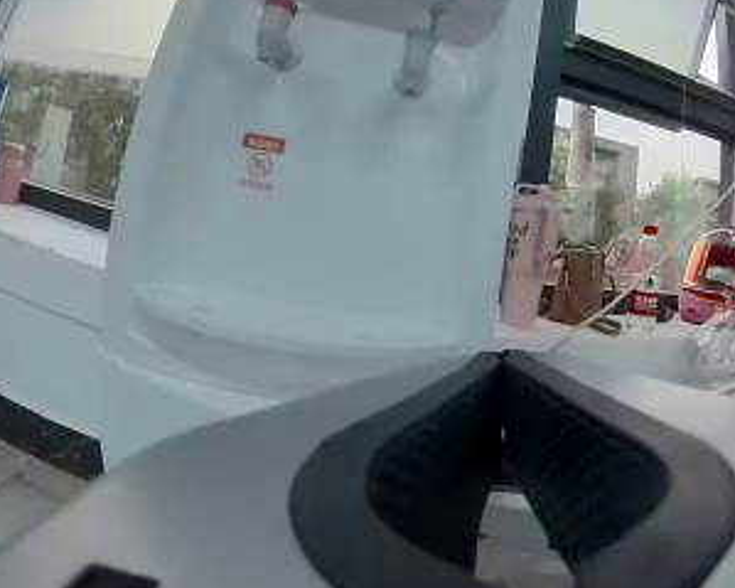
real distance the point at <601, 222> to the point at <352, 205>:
1063mm.
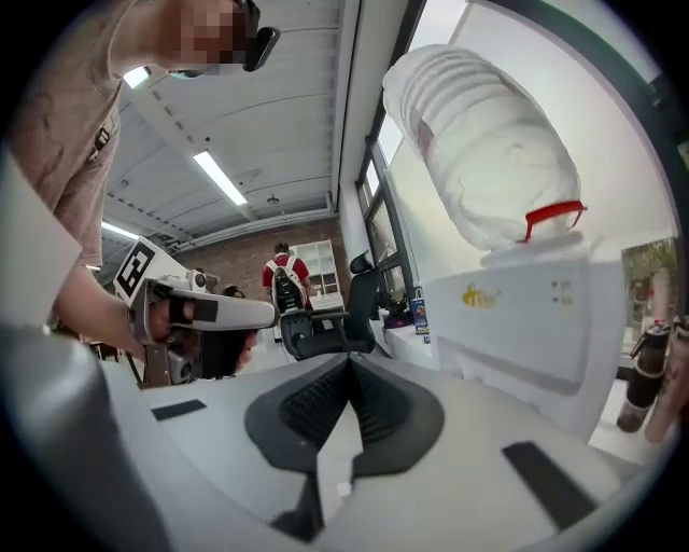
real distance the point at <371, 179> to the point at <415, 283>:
1602mm.
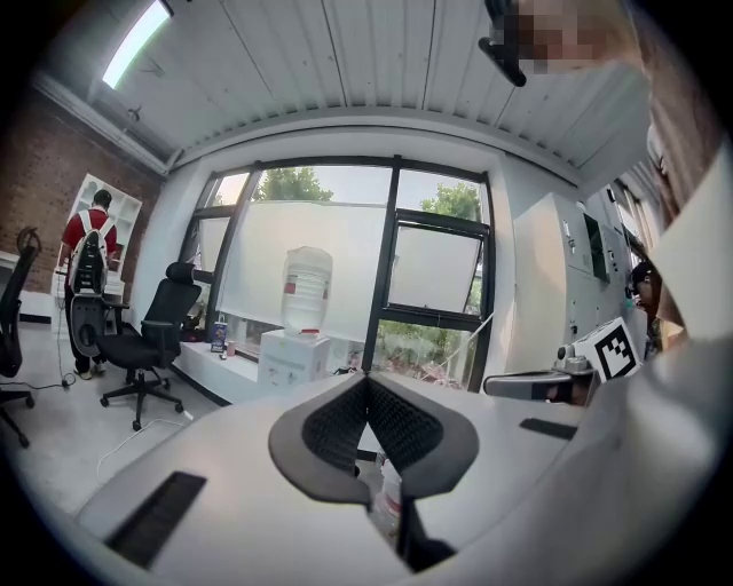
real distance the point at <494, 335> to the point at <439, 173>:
1596mm.
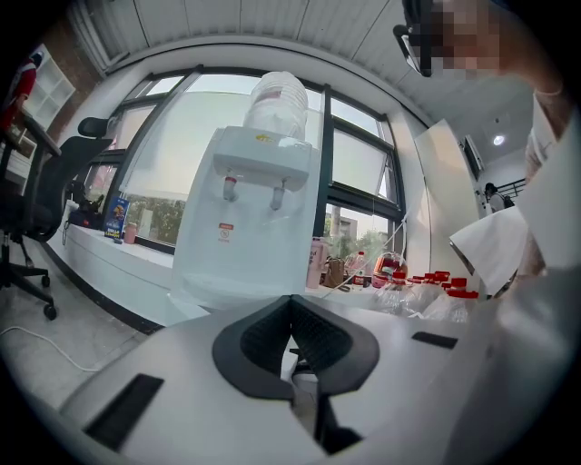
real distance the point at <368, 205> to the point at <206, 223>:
1164mm.
